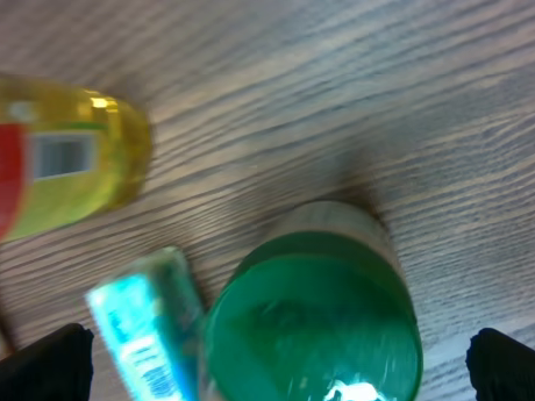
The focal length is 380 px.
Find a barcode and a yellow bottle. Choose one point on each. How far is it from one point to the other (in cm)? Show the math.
Barcode: at (63, 150), depth ≈ 13.8 cm
Yellow bottle: at (36, 144), depth ≈ 12.7 cm
Gap in the image plane ≈ 0.3 cm
Depth gap = 13.8 − 12.7 = 1.1 cm
Straight-line distance = √(gap in the image plane² + depth gap²) = √(0.3² + 1.1²) = 1.1 cm
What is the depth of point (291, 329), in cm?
10.4
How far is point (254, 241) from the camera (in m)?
0.20
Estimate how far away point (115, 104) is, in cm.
17.7
